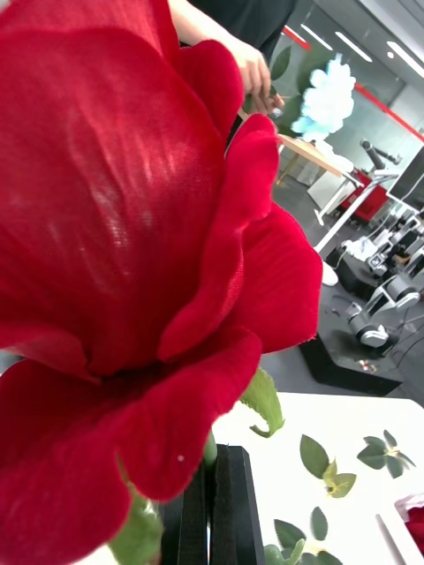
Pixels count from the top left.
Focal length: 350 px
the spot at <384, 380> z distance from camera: 2171mm
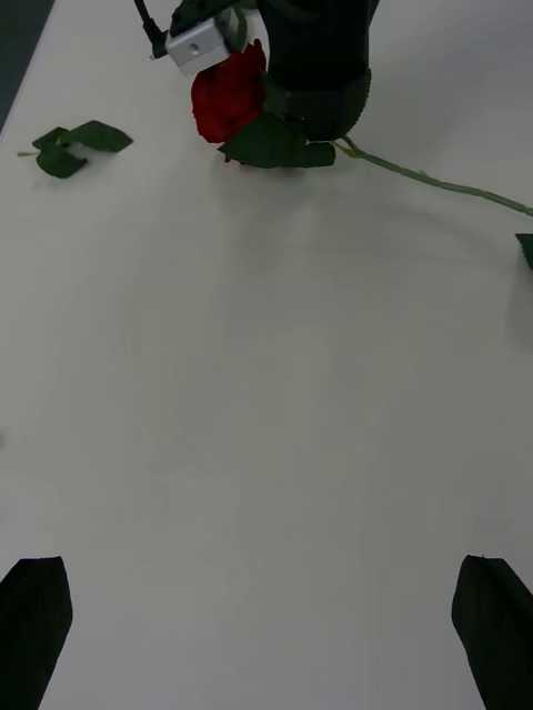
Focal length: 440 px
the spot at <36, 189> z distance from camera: 463mm
